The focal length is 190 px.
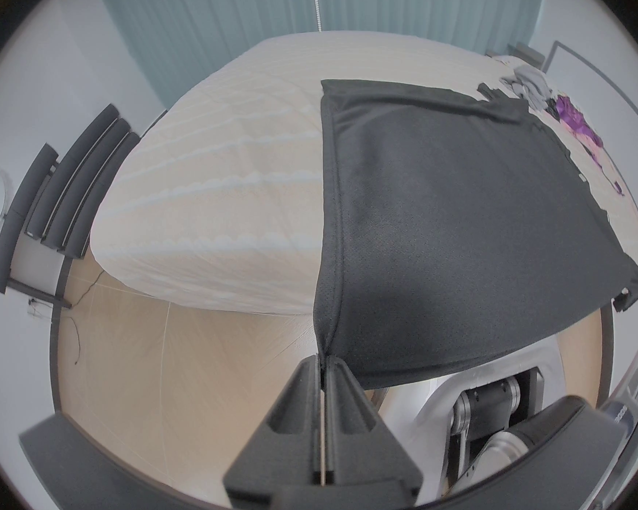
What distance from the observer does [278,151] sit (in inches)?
8.53

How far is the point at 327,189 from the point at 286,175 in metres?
0.060

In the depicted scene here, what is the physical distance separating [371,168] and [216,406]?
76.0cm

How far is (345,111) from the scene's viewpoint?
0.232m

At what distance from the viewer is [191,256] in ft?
0.658

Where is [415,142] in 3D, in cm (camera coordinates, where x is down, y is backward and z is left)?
(-13.9, -19.7, -11.7)

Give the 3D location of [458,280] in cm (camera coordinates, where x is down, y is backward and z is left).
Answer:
(2.0, -12.8, -11.1)

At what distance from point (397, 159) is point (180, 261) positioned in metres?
0.287

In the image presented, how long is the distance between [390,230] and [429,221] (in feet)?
0.128

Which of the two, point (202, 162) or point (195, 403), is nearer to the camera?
point (202, 162)

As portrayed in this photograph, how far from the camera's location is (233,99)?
0.311 m

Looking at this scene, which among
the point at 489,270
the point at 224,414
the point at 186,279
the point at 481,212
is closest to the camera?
the point at 489,270

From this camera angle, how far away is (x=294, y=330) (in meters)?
0.540

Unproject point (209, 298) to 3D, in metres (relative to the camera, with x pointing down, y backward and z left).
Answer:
(0.079, -0.318, 0.205)

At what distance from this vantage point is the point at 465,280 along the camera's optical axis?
12.8cm

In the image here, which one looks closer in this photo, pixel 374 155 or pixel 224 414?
pixel 374 155

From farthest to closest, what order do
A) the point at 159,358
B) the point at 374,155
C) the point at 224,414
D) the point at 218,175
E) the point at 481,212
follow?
the point at 159,358 → the point at 224,414 → the point at 218,175 → the point at 374,155 → the point at 481,212

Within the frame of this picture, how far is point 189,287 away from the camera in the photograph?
0.931 ft

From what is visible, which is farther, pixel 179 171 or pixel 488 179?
pixel 179 171

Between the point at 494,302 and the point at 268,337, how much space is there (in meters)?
0.563

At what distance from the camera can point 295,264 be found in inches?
7.40

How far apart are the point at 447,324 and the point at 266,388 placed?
0.563 meters

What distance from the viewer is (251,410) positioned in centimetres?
45.4
